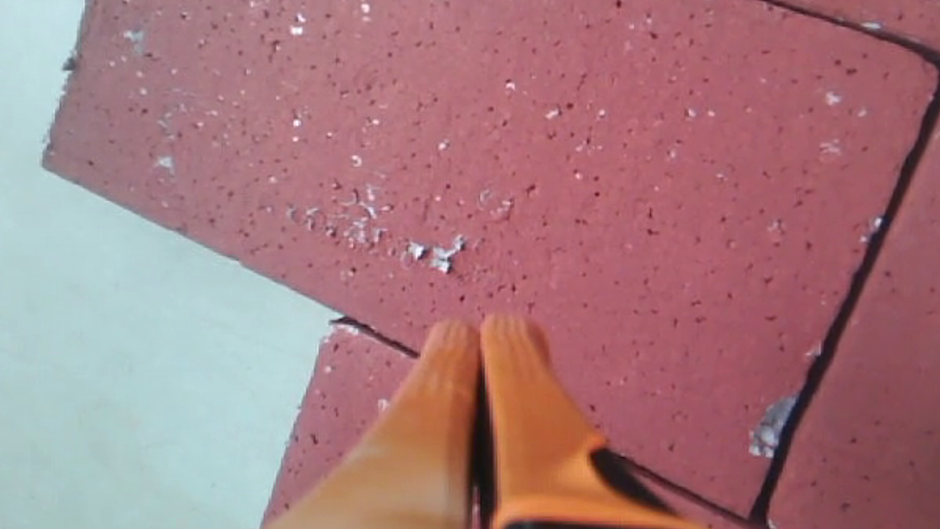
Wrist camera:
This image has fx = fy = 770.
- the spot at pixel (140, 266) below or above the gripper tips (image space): above
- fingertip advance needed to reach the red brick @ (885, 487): 4.1 cm
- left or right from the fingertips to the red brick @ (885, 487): right
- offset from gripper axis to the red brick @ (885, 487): 9.3 cm to the right, 6.0 cm down
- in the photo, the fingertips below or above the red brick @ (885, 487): above
